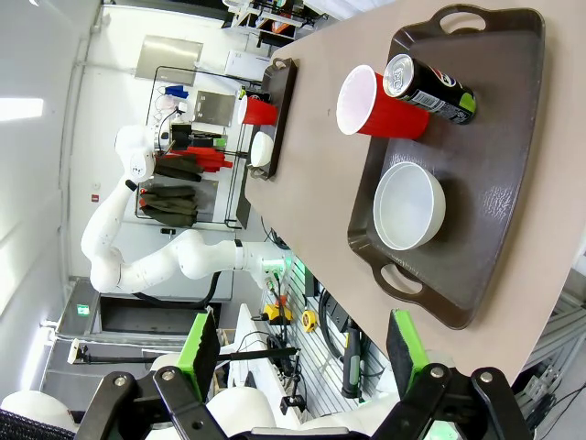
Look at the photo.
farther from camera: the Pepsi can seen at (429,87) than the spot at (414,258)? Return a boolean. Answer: false
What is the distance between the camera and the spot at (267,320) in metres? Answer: 1.153
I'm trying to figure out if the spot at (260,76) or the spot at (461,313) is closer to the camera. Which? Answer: spot at (461,313)
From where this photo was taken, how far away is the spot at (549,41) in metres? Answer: 0.248
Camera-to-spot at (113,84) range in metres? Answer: 3.676
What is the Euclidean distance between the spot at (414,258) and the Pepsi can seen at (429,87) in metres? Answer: 0.238
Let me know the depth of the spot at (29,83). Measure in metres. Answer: 2.164
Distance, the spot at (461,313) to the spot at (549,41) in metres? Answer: 0.341
